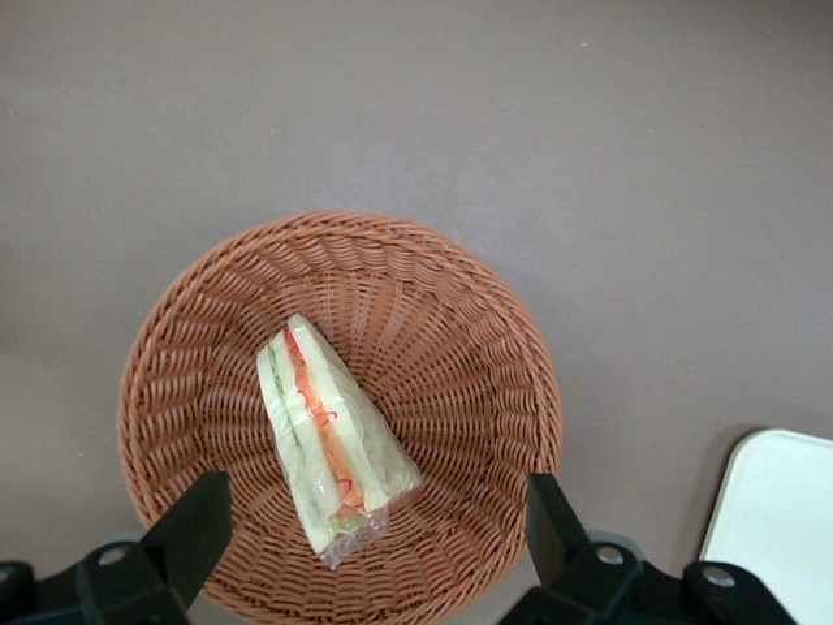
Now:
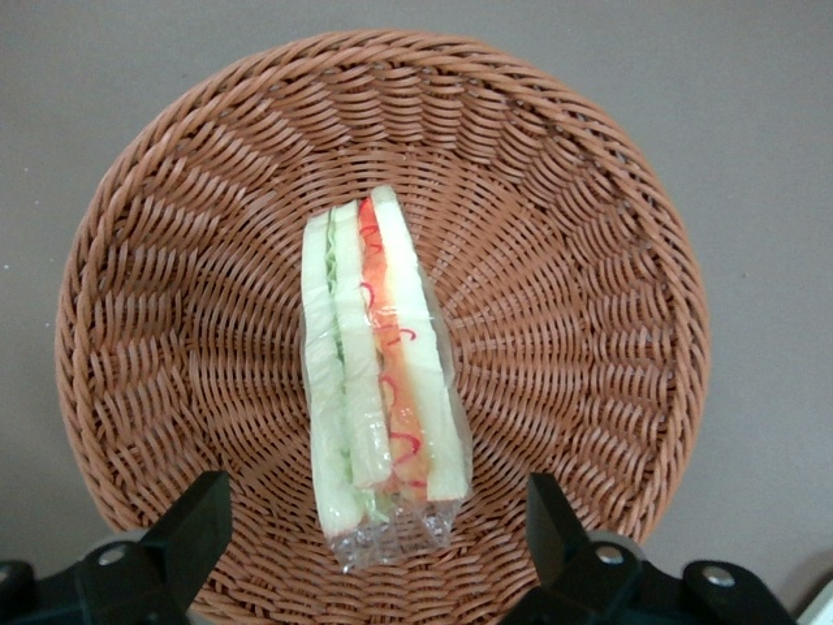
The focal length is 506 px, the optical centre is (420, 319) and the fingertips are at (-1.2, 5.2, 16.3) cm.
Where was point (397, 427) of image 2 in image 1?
[339, 476]
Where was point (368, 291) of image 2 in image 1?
[303, 395]
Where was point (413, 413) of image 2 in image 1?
[344, 464]
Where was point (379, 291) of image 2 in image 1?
[308, 393]
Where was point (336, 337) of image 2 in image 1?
[292, 432]
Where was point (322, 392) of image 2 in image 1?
[292, 470]
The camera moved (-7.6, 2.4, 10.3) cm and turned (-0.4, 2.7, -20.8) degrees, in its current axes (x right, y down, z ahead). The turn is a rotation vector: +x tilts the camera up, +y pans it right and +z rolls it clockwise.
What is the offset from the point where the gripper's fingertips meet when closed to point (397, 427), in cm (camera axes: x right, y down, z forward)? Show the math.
In image 1: (339, 476)
Lens distortion: small
Without the rotation = (339, 476) rotated by (0.4, -2.7, 20.8) degrees = (264, 430)
Parallax in x = 264 − 397 = -133 px
Pixels from centre = 264 − 420 = -156 px
Depth = (focal length × move right − pixels from centre × move ahead) ÷ parallax = (506 × (-7.6) − (-156) × 10.3) ÷ (-133) = (-3845.6 − (-1606.8)) ÷ (-133) = -2238.8 ÷ (-133) = 16.8 cm
Right of the camera = (x − centre x) × depth ÷ focal length = (397 − 420) × 16.8 ÷ 506 = -0.8 cm
Down from the camera = (y − centre y) × depth ÷ focal length = (427 − 319) × 16.8 ÷ 506 = 3.6 cm
From the fingertips = (right, down, depth) − fingertips = (-0.8, 3.6, 16.8) − (-1.2, 5.2, 16.3) = (0.4, -1.6, 0.5) cm
If I closed now, would that point be between the fingertips? maybe
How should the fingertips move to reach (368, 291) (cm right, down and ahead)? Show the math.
In image 1: (303, 395)
Lens distortion: small
Without the rotation = (303, 395) rotated by (0.4, -2.7, 20.8) degrees = (259, 341)
Parallax in x = 259 − 368 = -109 px
Pixels from centre = 259 − 420 = -161 px
Depth = (focal length × move right − pixels from centre × move ahead) ÷ parallax = (506 × (-7.6) − (-161) × 10.3) ÷ (-109) = (-3845.6 − (-1658.3)) ÷ (-109) = -2187.3 ÷ (-109) = 20.1 cm
Right of the camera = (x − centre x) × depth ÷ focal length = (368 − 420) × 20.1 ÷ 506 = -2.1 cm
Down from the camera = (y − centre y) × depth ÷ focal length = (291 − 319) × 20.1 ÷ 506 = -1.1 cm
From the fingertips = (right, down, depth) − fingertips = (-2.1, -1.1, 20.1) − (-1.2, 5.2, 16.3) = (-0.9, -6.3, 3.8) cm
If I closed now, would that point be between the fingertips? no
